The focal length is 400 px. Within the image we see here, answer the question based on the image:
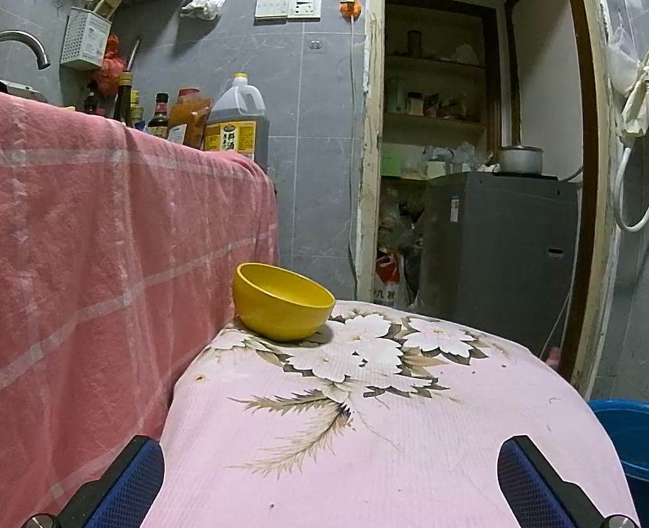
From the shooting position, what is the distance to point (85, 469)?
0.218 m

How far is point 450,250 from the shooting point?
1.444 metres

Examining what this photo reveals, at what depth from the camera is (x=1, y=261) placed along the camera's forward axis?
149 mm

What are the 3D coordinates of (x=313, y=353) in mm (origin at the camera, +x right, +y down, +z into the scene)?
(-13, 109, 475)

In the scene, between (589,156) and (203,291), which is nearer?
(203,291)

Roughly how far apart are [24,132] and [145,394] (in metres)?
0.234

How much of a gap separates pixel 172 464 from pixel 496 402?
330 mm

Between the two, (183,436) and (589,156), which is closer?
(183,436)

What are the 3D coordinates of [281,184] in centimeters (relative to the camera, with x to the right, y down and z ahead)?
(-10.4, -19.7, 96.9)

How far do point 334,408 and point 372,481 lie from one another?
98mm

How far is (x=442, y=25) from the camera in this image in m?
2.065

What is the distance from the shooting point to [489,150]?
2.127 m

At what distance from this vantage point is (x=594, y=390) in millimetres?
996

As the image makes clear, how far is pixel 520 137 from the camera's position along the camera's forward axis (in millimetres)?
1906

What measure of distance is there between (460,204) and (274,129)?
726mm

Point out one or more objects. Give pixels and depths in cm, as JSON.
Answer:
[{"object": "pink floral cloth", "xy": [357, 512], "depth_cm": 21.5}, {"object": "yellow bowl", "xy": [283, 302], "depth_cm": 46.4}, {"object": "pink checked cloth", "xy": [0, 252], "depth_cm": 14.8}]

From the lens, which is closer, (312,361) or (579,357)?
(312,361)

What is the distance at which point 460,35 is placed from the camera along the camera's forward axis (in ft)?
6.769
